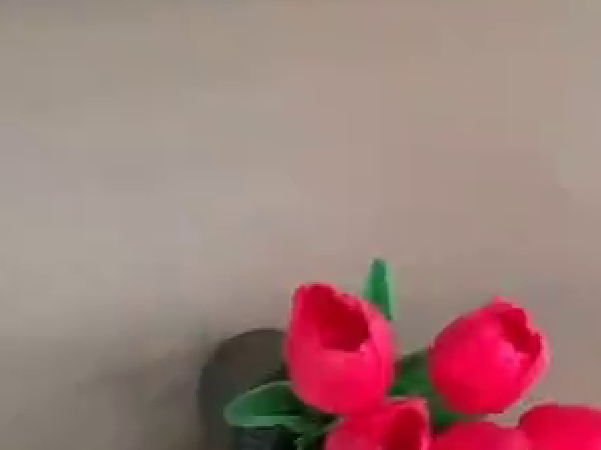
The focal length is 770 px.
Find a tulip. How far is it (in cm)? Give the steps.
Location: (489, 356)
Opposite edges: (439, 395), (531, 326)
Size in pixels = √((531 - 439)² + (395 - 326)²) = 115 px
True size ≈ 3.8 cm
Depth = focal length · true size / size in pixels = 770 · 3.8 / 115 = 25.4 cm
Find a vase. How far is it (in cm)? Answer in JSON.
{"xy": [244, 362], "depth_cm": 46.9}
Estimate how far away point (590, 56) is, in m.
0.612
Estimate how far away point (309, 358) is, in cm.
21.7
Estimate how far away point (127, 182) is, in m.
0.500
